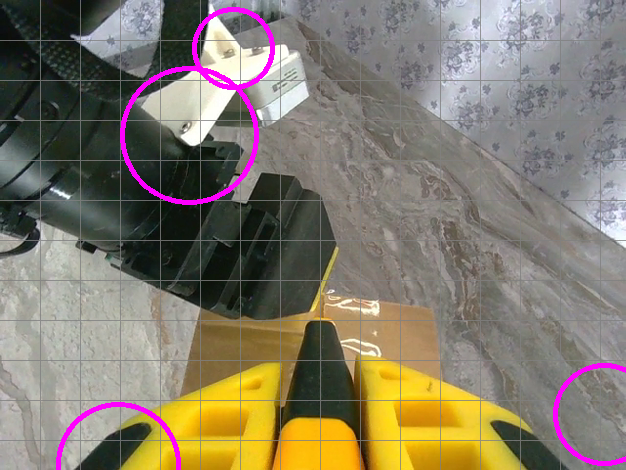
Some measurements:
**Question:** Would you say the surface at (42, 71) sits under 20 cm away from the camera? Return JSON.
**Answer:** {"value": true}

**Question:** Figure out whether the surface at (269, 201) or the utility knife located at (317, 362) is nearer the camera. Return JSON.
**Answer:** {"value": "utility knife located at (317, 362)"}

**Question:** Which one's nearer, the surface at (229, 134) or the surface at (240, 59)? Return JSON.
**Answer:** {"value": "surface at (240, 59)"}

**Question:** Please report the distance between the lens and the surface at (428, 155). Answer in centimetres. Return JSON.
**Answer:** {"value_cm": 55.5}

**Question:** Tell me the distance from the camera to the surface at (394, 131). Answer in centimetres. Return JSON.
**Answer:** {"value_cm": 57.2}

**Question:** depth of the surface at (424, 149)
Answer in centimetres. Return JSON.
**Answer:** {"value_cm": 56.2}

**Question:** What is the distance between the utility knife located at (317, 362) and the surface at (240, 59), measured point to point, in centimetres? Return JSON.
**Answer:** {"value_cm": 15.1}

